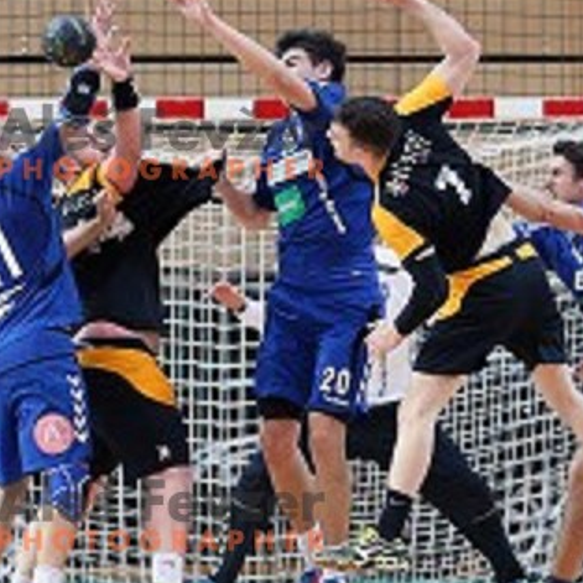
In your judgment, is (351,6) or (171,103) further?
(351,6)

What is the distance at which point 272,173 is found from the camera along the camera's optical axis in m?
18.3

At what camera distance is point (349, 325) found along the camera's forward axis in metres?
17.9

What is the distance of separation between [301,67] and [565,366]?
162 centimetres

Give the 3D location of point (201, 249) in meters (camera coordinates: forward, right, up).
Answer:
(24.58, -0.44, 0.21)

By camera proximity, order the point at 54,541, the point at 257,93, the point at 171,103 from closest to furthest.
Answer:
the point at 54,541, the point at 171,103, the point at 257,93

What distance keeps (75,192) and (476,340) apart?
1956 millimetres

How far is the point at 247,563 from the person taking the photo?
2457 centimetres

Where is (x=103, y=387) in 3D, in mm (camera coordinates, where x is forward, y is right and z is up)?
(17546, -662, -336)

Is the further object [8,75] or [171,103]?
[8,75]

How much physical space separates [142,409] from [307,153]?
128cm

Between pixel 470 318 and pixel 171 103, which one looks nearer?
pixel 470 318

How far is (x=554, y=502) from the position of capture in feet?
78.0

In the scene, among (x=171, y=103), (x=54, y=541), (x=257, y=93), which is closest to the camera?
(x=54, y=541)

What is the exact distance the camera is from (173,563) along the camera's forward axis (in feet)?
56.1

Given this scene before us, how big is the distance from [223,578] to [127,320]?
2960 millimetres

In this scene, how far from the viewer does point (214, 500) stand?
24025 mm

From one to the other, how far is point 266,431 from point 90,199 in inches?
43.4

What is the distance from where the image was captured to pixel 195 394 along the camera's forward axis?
23779mm

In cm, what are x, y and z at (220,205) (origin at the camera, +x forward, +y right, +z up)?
(2441, -35, 42)

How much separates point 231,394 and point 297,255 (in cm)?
577

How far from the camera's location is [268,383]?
18.1m

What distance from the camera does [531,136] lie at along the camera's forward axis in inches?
965
